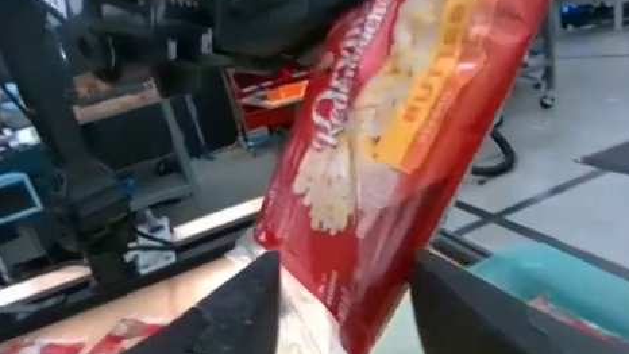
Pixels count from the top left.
> Say which is more distant from the camera: the basket located at (570, 287) or point (149, 146).
point (149, 146)
> In this picture, how far from the camera is point (331, 295) (inches)?
about 4.2 inches
> What's the depth to point (95, 293) (inches)?
about 21.7 inches
> In terms of distance to the camera, which is greater: point (482, 174) or point (6, 15)?
point (482, 174)
